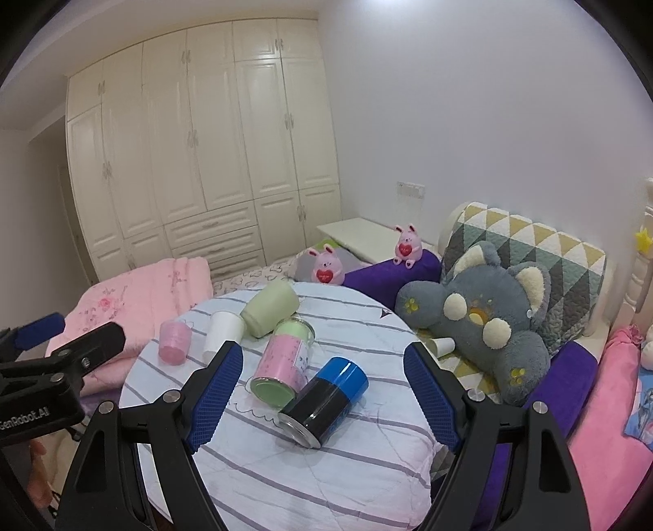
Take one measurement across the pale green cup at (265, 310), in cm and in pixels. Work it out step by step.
Actual size ≈ 11.2 cm
Endpoints: (246, 325), (293, 290)
Size in the image = √((293 − 246)² + (325 − 290)²) = 59 px
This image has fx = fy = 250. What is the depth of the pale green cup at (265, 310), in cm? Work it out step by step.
Distance = focal length × actual size ÷ size in the image = 250 × 11.2 ÷ 59 = 47.5 cm
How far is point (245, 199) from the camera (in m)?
1.932
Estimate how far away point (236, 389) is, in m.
0.350
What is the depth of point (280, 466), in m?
0.233
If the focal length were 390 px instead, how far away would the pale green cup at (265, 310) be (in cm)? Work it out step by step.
Distance = focal length × actual size ÷ size in the image = 390 × 11.2 ÷ 59 = 74.0 cm
